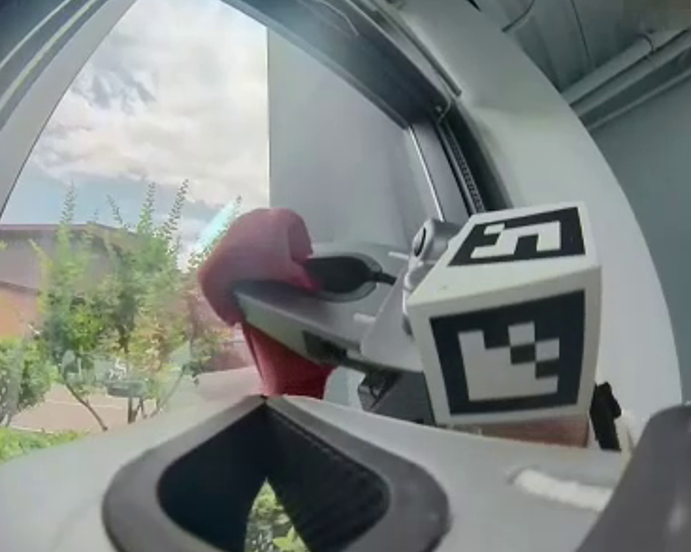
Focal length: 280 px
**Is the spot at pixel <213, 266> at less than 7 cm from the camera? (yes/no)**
No

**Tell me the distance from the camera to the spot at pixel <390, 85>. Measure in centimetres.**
59.3 cm

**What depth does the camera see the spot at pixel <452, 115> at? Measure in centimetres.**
68.1 cm

